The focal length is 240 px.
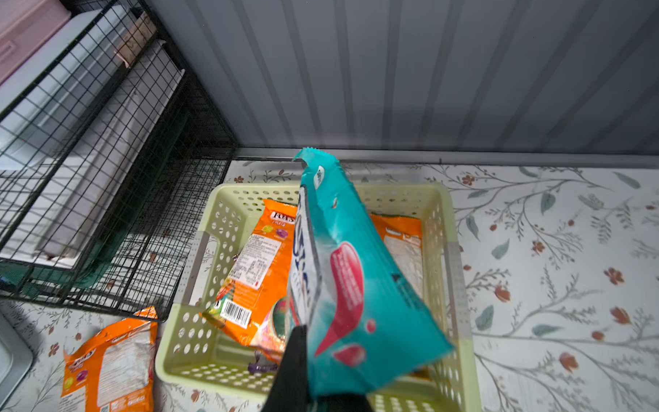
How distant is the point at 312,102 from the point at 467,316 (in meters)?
0.312

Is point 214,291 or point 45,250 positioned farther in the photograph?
point 214,291

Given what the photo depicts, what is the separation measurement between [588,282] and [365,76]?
0.342 meters

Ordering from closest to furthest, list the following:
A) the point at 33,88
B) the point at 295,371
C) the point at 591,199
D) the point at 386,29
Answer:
the point at 295,371
the point at 33,88
the point at 386,29
the point at 591,199

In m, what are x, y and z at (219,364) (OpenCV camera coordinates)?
(-0.133, 0.178, 0.292)

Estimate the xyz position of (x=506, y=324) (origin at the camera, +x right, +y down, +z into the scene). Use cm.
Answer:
(19.7, 12.3, 28.3)

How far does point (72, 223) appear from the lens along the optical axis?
0.216 metres

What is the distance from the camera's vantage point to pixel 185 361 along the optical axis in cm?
26.4

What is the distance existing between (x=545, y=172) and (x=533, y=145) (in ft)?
0.160

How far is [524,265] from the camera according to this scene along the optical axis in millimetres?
304

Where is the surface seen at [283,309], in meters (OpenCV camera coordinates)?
(-0.052, 0.105, 0.268)

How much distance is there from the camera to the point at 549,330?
0.275m

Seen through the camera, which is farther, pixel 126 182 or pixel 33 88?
pixel 126 182

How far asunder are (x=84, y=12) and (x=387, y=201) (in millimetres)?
416

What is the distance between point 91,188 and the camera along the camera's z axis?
22.9cm

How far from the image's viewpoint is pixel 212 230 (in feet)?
1.009

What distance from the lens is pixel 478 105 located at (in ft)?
1.073

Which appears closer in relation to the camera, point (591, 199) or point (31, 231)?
point (31, 231)

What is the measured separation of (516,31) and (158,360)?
1.557 ft

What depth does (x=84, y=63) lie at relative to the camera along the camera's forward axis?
0.219m

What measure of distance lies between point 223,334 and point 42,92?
11.50 inches

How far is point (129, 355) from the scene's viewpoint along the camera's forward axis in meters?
0.307

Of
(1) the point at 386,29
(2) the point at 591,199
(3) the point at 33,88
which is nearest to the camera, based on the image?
(3) the point at 33,88
